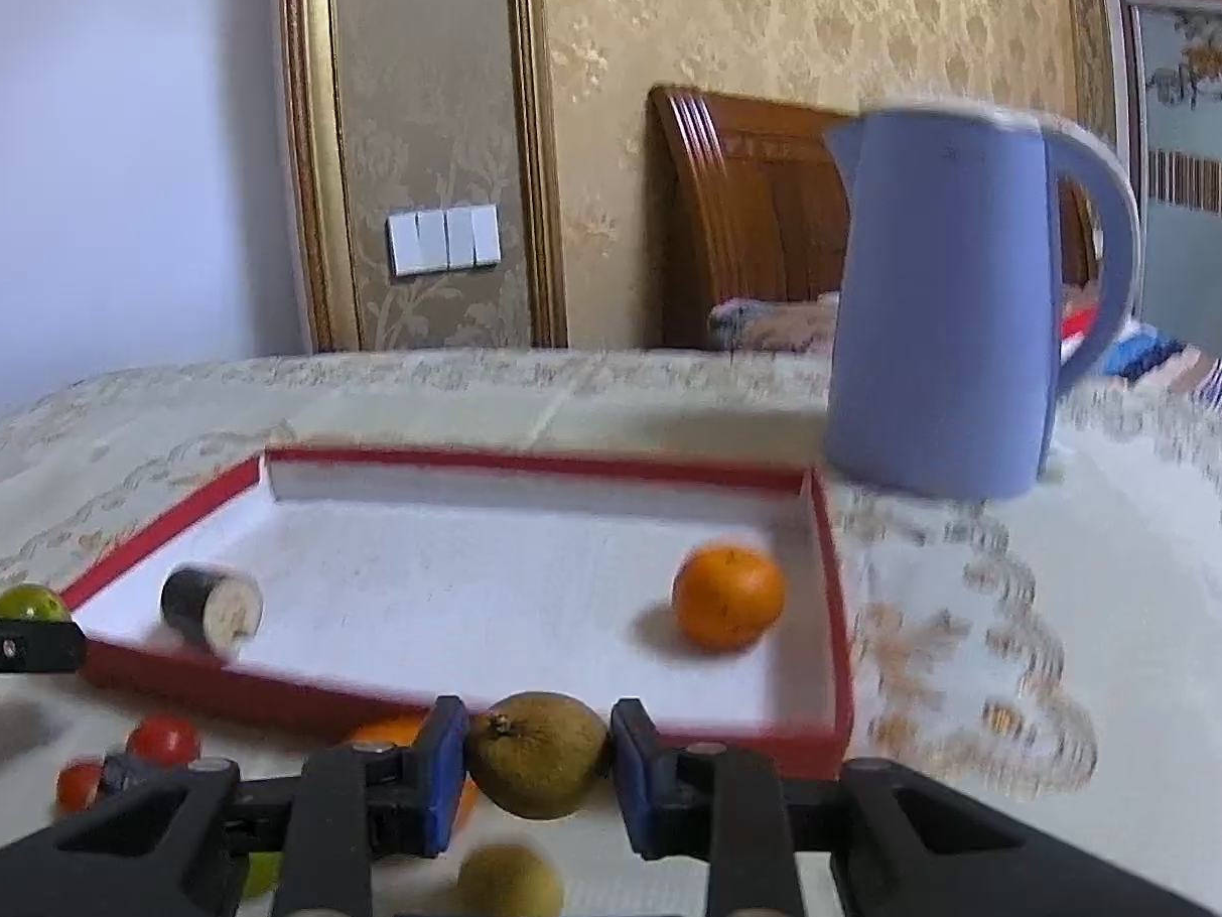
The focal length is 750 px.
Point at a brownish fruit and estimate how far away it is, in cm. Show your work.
Location: (534, 754)
Edge pixels: (525, 817), (543, 692)
Apparent span = sqrt((543 - 525)^2 + (817 - 692)^2) = 126 px
Actual span ≈ 2.4 cm
Depth = focal length * actual span / apparent span = 750 * 2.4 / 126 = 14.3 cm
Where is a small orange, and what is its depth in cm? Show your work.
Location: (729, 590)
Edge pixels: (673, 587), (783, 609)
Apparent span = sqrt((783 - 673)^2 + (609 - 587)^2) = 112 px
Actual span ≈ 4.4 cm
Depth = focal length * actual span / apparent span = 750 * 4.4 / 112 = 29.5 cm
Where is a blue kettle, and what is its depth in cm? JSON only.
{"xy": [948, 381], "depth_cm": 37.9}
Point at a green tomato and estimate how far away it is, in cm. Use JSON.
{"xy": [30, 599], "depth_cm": 23.1}
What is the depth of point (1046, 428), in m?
0.395
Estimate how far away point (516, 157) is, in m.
1.087
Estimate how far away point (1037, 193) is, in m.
0.330
